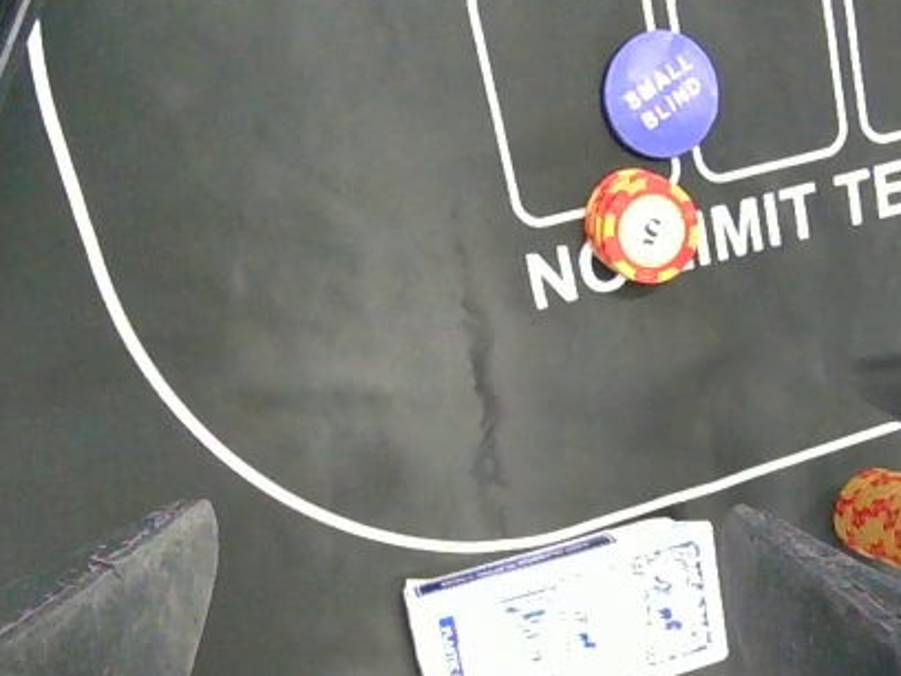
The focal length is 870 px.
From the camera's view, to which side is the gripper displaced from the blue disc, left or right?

left

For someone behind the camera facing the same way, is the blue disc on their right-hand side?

yes

